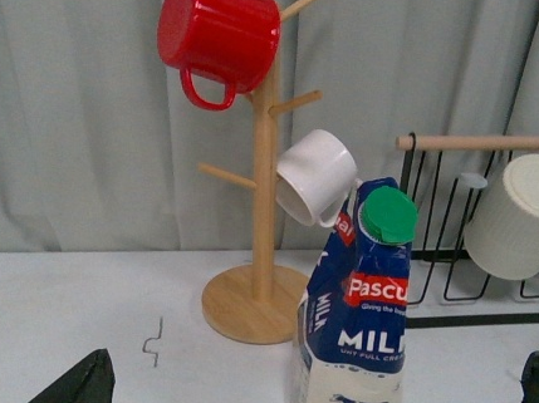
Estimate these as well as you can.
Depth aside, aligning with the milk carton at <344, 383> needs a move of 0.043m right and 0.159m down.
In the wrist camera image, pointing straight at the cup at <216, 29> requires the gripper to move up.
The wooden mug tree lies ahead of the gripper tips, along the gripper axis, by 0.347m.
The lateral shift required before the jaws line up with the cup at <216, 29> is 0.040m left.
The approach-axis offset between the TCP and the milk carton is 0.151m.
